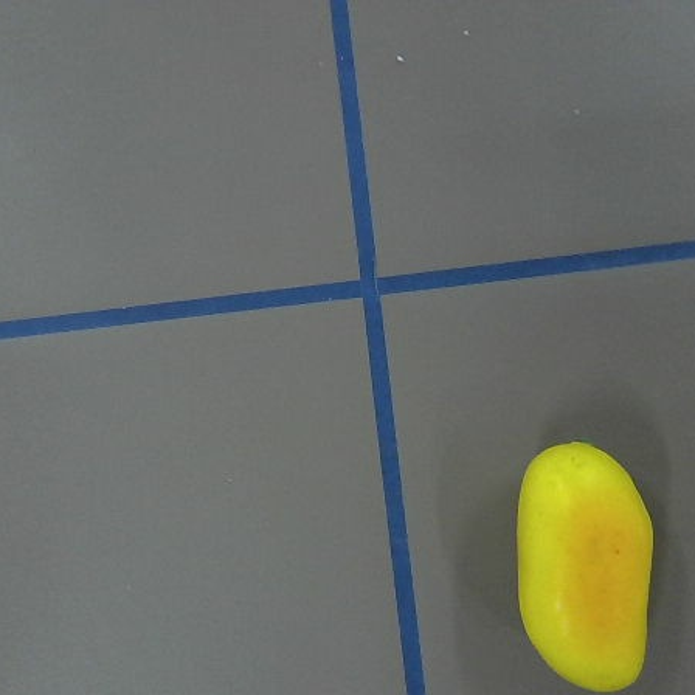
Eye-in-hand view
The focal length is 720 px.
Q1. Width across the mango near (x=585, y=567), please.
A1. 6.1 cm

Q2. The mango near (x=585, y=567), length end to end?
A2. 11.5 cm

